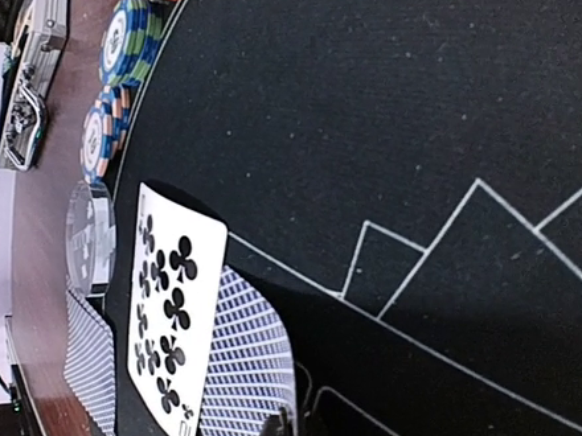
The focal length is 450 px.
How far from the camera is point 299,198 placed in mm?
105

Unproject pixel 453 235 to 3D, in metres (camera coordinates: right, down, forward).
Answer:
(0.028, 0.003, 0.076)

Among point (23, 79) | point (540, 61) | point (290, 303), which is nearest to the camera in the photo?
point (540, 61)

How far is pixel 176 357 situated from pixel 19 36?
17.88 inches

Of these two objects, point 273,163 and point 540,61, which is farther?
point 273,163

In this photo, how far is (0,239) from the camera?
0.571 metres

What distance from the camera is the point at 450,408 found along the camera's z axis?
0.074m

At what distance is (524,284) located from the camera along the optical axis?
6.5cm

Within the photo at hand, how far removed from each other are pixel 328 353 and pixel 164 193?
8.9 cm

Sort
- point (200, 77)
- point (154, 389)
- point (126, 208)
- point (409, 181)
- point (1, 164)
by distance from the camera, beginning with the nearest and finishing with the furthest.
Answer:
point (409, 181) < point (200, 77) < point (154, 389) < point (126, 208) < point (1, 164)

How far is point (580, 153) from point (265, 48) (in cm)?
8.5

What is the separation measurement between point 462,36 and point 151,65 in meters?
0.136

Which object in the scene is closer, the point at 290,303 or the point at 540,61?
the point at 540,61

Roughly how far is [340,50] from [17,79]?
0.353m

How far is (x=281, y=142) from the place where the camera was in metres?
0.110

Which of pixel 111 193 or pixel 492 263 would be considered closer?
pixel 492 263

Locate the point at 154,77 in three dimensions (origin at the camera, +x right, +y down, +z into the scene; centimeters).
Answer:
(-5.5, -5.6, 16.9)

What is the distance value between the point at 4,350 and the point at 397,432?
2.444ft

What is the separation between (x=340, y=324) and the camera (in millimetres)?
95

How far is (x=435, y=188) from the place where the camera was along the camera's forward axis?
0.078 metres

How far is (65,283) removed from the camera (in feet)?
0.928

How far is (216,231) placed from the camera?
0.129 metres

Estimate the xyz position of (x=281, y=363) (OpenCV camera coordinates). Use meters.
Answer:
(-0.002, 0.034, 0.101)
